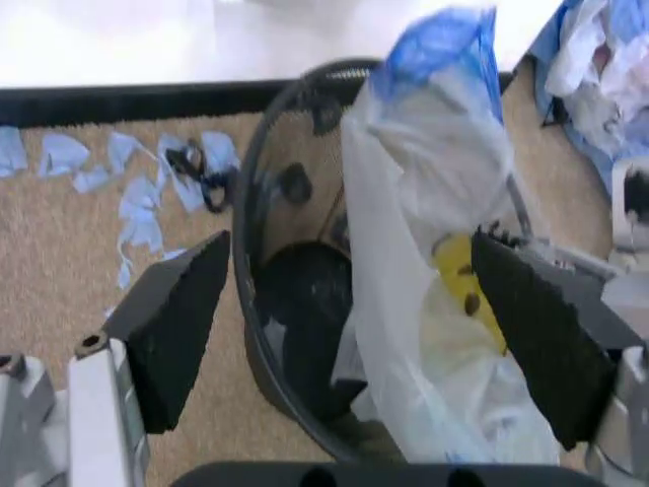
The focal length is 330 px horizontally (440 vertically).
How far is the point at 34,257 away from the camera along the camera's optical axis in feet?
1.34

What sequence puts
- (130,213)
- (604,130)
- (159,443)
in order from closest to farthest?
1. (159,443)
2. (130,213)
3. (604,130)

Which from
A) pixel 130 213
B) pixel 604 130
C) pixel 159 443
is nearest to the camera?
pixel 159 443

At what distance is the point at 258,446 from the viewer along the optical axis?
1.348ft

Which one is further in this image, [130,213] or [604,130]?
[604,130]

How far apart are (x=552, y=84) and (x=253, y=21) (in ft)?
2.35

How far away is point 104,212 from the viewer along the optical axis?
0.45m

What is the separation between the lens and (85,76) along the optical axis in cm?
43.8

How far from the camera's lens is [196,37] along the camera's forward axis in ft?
1.47

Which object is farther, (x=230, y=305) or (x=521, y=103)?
(x=521, y=103)

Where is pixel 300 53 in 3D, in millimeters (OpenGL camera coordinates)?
(-34, 229, -529)

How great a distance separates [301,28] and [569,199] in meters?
0.66

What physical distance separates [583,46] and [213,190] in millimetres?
821

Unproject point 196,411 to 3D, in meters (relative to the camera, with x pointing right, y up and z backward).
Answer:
(-0.155, -0.155, -0.403)

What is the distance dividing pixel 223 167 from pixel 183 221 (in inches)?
3.47

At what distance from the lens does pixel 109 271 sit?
1.397 ft

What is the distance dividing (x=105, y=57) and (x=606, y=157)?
38.49 inches

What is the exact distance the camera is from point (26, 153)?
442mm

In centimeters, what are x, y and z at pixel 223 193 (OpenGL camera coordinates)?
(-15.0, 5.7, -50.3)

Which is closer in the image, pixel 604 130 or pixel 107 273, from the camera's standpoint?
pixel 107 273

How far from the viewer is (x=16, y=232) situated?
0.41 meters

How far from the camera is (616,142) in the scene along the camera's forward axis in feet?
2.29

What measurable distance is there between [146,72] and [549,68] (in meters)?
0.87
